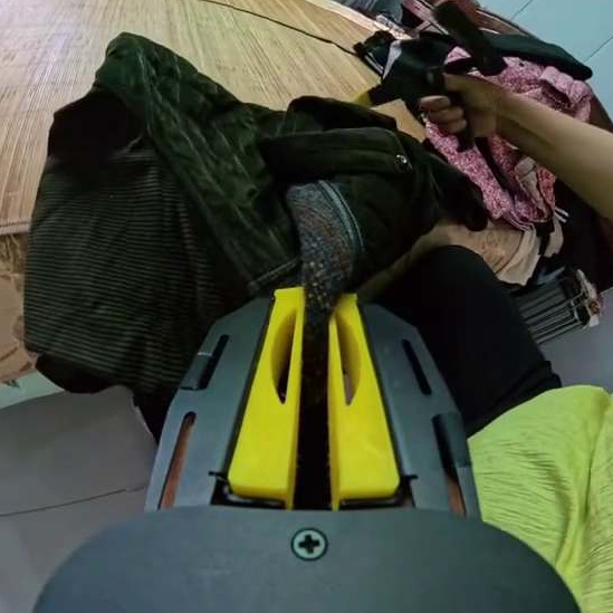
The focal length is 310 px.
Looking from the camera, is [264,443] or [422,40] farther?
[422,40]

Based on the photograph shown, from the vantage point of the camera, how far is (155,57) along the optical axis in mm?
239

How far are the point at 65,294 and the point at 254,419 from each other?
7.12 inches

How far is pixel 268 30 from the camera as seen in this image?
0.630m

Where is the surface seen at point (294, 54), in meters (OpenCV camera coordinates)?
(-0.030, -0.616, 0.623)

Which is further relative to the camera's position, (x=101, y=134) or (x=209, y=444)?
(x=101, y=134)

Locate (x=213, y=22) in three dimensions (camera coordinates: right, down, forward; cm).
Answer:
(-21.5, -65.2, 52.8)

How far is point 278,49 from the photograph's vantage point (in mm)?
593

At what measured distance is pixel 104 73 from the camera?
18.9 cm

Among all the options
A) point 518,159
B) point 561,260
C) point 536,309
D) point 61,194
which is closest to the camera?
point 61,194

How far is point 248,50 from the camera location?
526 millimetres

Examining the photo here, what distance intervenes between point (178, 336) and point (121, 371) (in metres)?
0.043

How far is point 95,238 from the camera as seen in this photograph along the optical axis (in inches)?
7.36

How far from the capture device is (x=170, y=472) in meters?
0.064

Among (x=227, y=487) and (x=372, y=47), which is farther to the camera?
(x=372, y=47)

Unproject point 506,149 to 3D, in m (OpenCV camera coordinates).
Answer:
(0.582, -0.454, 0.738)

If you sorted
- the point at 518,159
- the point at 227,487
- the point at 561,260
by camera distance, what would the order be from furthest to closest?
1. the point at 561,260
2. the point at 518,159
3. the point at 227,487

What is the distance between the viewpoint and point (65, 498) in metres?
0.493

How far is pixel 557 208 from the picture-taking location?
797 millimetres

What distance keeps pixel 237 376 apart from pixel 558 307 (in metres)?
1.646

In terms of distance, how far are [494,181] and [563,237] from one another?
42.7 cm

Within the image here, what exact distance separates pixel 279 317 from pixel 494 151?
0.976m

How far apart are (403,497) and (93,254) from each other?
221 millimetres
